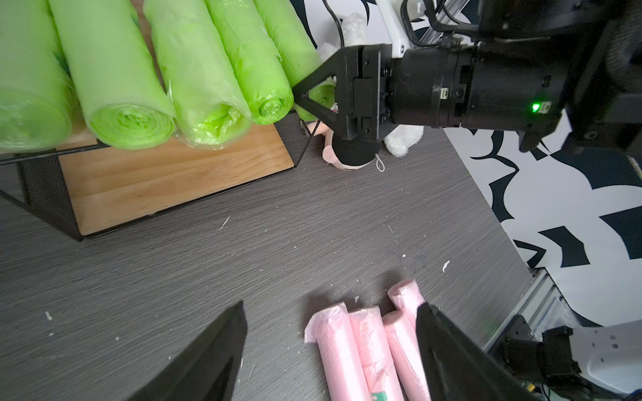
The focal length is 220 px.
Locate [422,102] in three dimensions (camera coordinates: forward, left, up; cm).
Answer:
(17.0, -7.2, 6.4)

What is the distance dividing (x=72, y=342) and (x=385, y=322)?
37.5cm

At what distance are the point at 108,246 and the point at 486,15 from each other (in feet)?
1.369

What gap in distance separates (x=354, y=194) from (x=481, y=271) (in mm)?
352

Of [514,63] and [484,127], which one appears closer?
[514,63]

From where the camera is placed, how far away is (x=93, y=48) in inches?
5.64

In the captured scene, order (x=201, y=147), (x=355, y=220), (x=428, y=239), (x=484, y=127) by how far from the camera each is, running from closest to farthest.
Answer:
(x=484, y=127) → (x=201, y=147) → (x=355, y=220) → (x=428, y=239)

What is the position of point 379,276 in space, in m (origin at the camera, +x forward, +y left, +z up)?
(0.409, -0.095, -0.142)

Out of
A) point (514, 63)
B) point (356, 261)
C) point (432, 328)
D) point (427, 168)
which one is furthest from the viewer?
point (427, 168)

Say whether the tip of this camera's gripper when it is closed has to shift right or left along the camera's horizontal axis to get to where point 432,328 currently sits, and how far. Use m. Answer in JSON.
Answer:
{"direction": "right", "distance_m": 0.040}

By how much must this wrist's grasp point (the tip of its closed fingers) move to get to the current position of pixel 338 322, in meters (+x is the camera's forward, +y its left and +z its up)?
(0.208, -0.015, -0.114)

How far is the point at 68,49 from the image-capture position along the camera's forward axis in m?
0.141

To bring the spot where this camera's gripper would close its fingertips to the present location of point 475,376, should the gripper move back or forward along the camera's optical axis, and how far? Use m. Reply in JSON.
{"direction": "back", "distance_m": 0.031}

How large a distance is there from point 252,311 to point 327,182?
9.58 inches

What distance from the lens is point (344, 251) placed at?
1.311ft

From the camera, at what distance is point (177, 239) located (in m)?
0.304

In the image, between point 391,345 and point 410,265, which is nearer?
point 391,345

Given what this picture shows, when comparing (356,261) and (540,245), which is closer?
(356,261)

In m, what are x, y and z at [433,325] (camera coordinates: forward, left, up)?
(0.085, -0.040, -0.047)

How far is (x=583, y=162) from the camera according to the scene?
519 mm

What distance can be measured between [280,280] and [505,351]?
0.459 metres

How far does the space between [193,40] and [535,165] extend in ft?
2.539

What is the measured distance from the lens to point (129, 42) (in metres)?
0.157

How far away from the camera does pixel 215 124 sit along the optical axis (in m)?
0.184

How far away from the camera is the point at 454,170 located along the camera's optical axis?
64.2 centimetres

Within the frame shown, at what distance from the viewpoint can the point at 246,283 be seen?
317 millimetres

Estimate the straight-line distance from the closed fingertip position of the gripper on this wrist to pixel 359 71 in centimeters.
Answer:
16.3
